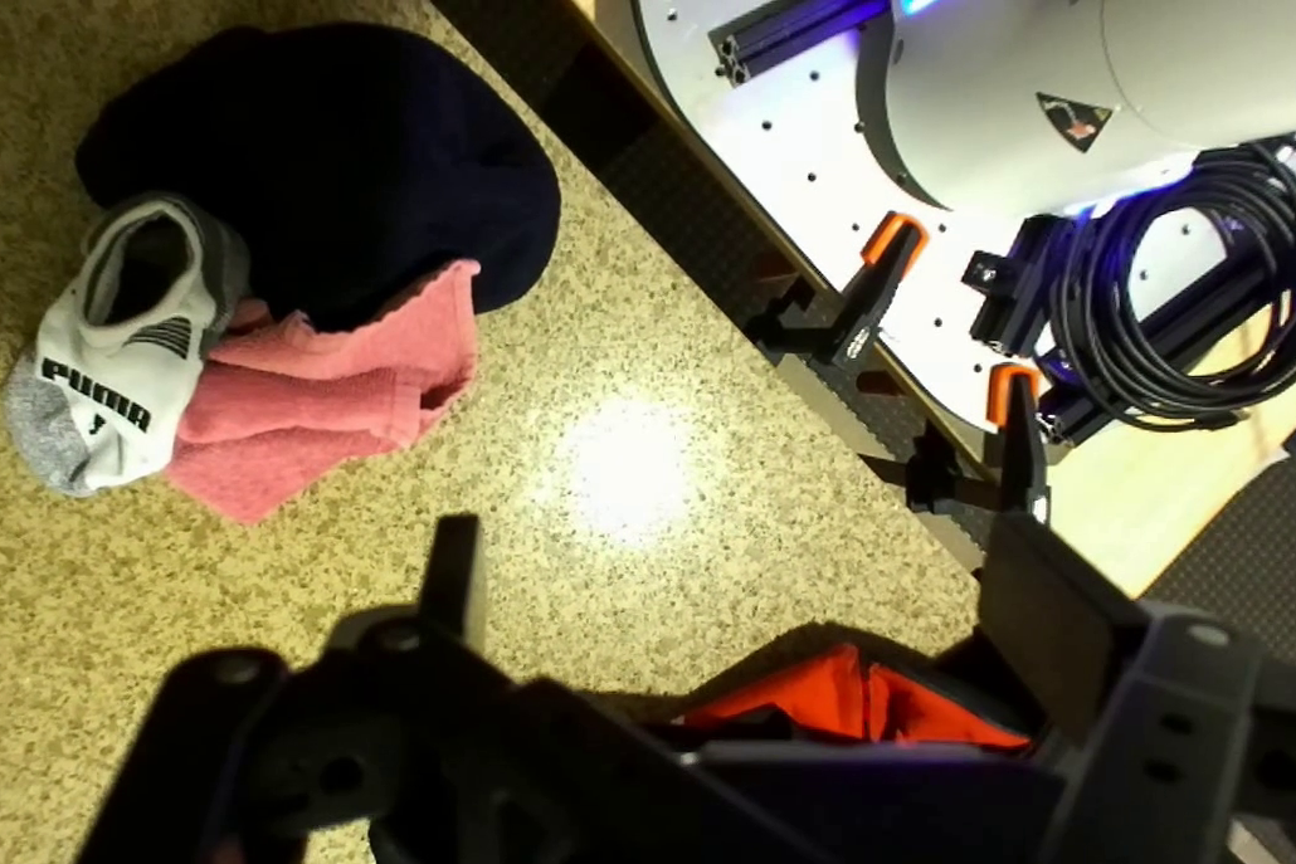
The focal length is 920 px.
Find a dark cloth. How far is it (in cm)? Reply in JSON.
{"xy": [339, 140], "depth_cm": 41.2}
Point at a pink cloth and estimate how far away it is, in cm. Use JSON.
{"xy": [311, 400], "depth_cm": 45.4}
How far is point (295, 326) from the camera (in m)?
0.397
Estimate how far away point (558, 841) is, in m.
0.083
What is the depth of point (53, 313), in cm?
40.4
